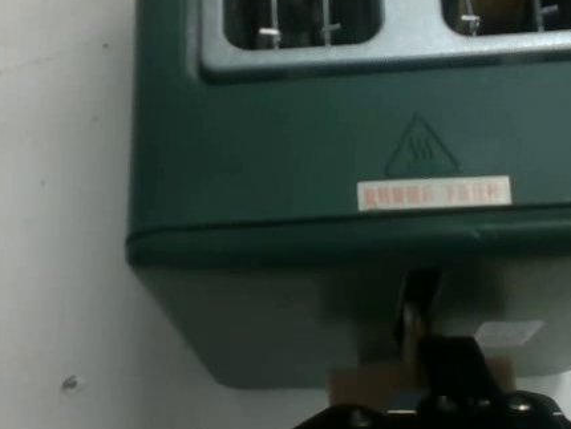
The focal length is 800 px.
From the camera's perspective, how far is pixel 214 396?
1.012ft

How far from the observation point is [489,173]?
6.33 inches

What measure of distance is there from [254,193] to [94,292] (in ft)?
0.60

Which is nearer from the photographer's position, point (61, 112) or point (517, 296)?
point (517, 296)

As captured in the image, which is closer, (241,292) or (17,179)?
(241,292)

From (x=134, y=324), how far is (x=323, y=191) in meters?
0.18

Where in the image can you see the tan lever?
(368, 384)

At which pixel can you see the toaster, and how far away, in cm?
(421, 130), 16.5 cm

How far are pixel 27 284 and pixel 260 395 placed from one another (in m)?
0.11

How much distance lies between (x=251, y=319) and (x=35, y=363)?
0.498 feet

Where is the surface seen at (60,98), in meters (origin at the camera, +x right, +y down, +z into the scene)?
(-0.101, -0.052, 0.369)

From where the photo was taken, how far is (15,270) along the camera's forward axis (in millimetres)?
337

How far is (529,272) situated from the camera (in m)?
0.17

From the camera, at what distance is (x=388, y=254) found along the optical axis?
16.1cm

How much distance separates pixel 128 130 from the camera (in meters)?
0.36

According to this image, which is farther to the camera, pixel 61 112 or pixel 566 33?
pixel 61 112

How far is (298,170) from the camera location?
165 mm

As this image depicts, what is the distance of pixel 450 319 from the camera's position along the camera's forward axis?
20.7 centimetres

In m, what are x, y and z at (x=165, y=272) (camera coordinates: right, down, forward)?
(-0.025, 0.012, 0.168)
